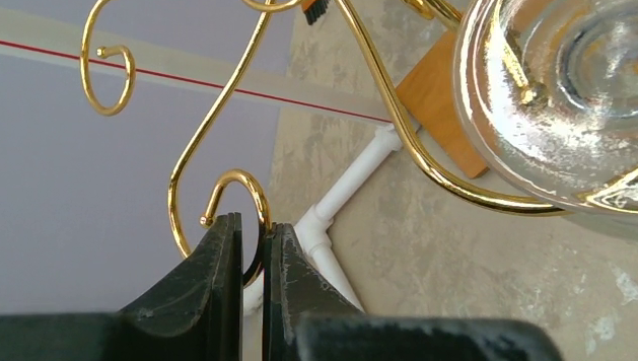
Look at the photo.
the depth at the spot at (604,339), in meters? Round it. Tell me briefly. In this image, the depth of the spot at (604,339) is roughly 0.35 m.
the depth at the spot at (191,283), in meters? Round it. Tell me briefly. In this image, the depth of the spot at (191,283) is roughly 0.09 m.
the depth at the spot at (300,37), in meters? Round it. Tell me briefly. In this image, the depth of the spot at (300,37) is roughly 0.63 m.
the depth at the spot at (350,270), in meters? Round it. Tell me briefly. In this image, the depth of the spot at (350,270) is roughly 0.54 m.
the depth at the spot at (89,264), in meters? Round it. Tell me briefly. In this image, the depth of the spot at (89,264) is roughly 0.51 m.
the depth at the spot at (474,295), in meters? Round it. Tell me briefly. In this image, the depth of the spot at (474,295) is roughly 0.43 m.
